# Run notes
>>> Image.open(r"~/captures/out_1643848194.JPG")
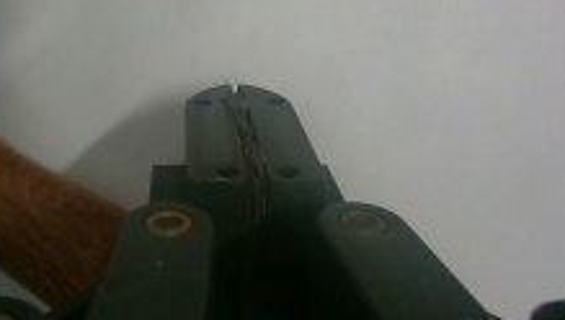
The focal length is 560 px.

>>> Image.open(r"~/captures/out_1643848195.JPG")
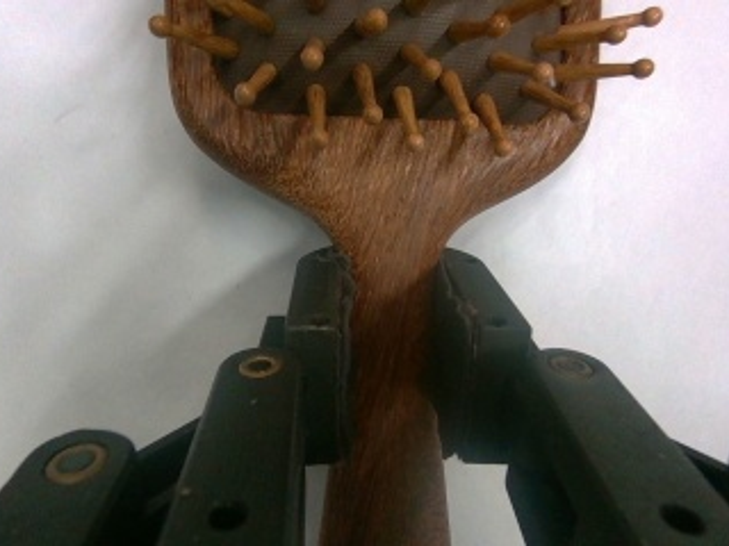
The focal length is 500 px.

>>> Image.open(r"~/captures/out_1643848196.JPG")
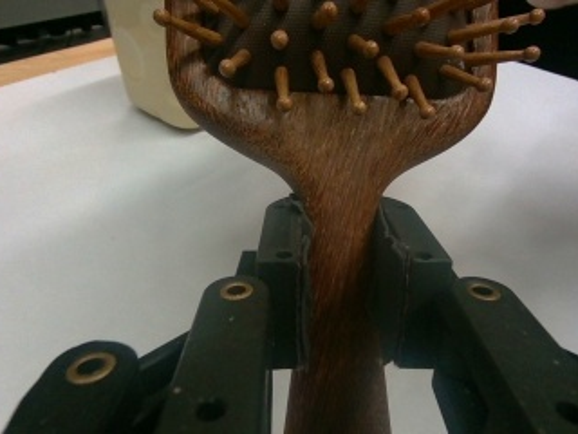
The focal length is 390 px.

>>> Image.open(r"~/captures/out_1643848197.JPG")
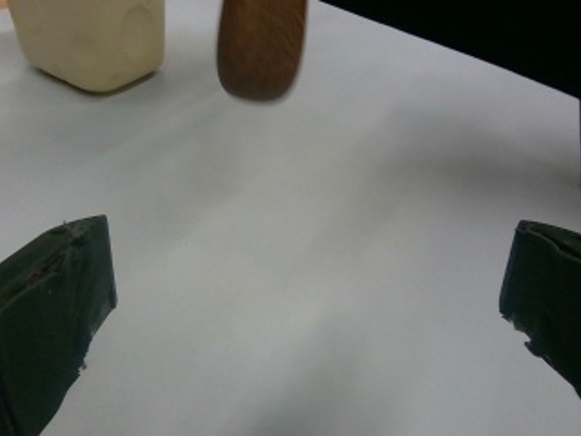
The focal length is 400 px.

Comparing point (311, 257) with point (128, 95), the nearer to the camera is point (311, 257).
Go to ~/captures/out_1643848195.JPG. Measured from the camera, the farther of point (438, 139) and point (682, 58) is point (682, 58).
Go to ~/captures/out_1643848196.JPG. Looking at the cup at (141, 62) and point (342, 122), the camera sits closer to point (342, 122).
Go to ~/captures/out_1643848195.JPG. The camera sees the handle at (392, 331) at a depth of 8.7 centimetres.
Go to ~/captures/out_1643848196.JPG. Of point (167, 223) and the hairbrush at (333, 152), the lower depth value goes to the hairbrush at (333, 152).
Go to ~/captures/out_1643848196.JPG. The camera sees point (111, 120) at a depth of 31.6 centimetres.
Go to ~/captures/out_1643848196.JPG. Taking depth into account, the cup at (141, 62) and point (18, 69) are 22.5 centimetres apart.
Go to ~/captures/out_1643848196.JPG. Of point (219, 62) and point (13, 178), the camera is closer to point (219, 62).
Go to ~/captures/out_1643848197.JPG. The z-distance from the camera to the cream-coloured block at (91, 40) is 24.2 centimetres.
